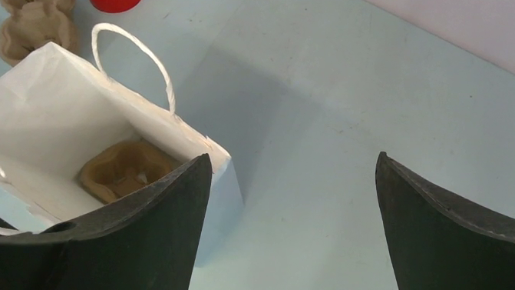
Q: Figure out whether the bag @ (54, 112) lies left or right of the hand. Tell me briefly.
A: Left for the bag @ (54, 112).
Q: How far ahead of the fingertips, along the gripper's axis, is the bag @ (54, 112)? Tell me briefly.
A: Roughly 156 mm ahead of the tips.
